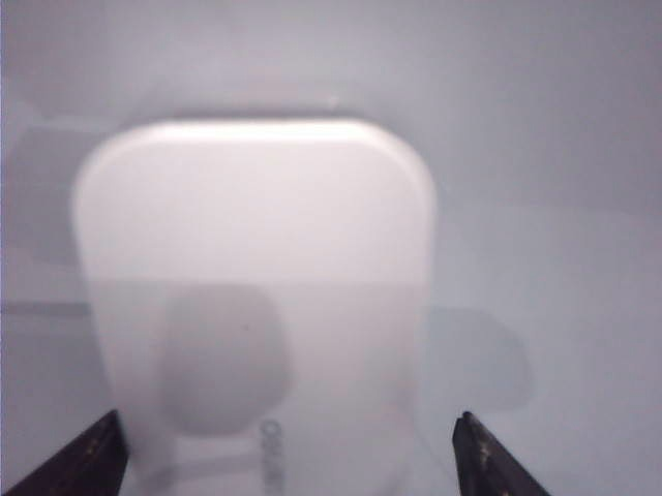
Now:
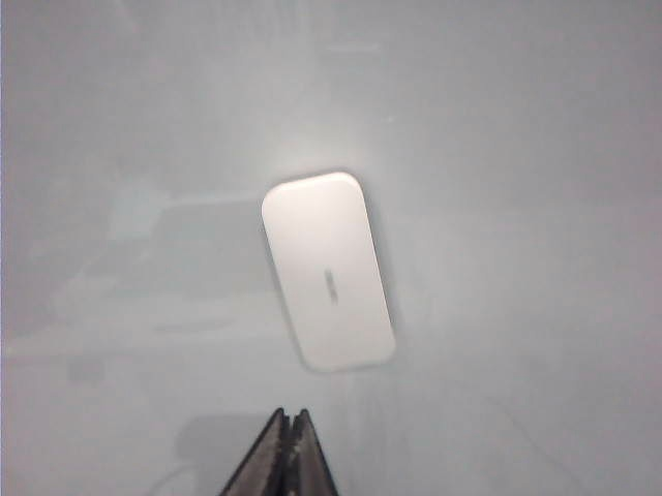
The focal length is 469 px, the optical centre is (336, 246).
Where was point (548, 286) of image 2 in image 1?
out of view
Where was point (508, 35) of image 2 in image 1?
out of view
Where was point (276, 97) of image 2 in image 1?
out of view
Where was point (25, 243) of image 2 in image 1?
out of view
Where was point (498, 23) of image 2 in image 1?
out of view
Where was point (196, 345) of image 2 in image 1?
out of view
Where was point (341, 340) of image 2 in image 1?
out of view
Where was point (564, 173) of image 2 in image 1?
out of view
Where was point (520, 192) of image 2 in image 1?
out of view
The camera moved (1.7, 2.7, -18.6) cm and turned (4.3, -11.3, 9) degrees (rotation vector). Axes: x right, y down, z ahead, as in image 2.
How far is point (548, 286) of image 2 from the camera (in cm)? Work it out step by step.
In image 1: out of view, so can't triangulate
Depth by eye ≈ 30.4 cm
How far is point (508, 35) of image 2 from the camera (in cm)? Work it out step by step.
In image 1: out of view, so can't triangulate
Depth by eye ≈ 26.2 cm
